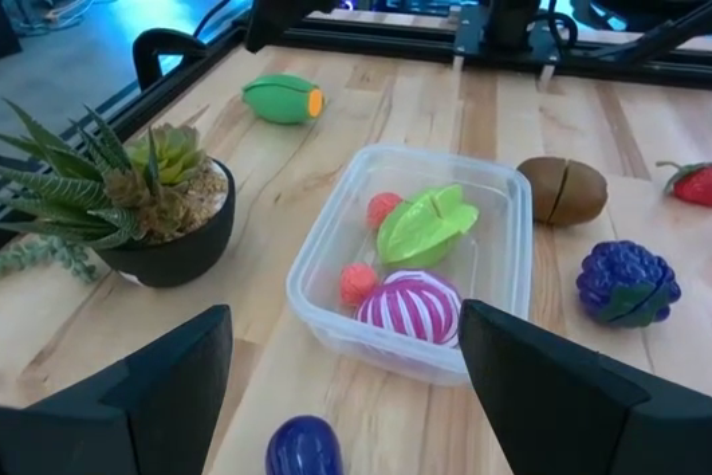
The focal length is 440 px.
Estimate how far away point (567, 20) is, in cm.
53.4
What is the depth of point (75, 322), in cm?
28.2
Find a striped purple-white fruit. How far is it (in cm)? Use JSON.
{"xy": [410, 306], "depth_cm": 23.1}
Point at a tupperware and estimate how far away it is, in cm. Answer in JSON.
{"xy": [484, 266], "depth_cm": 31.0}
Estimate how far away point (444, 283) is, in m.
0.246
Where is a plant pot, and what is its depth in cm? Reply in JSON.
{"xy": [162, 266], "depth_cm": 26.6}
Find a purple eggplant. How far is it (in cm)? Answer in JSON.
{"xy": [303, 451], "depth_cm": 19.2}
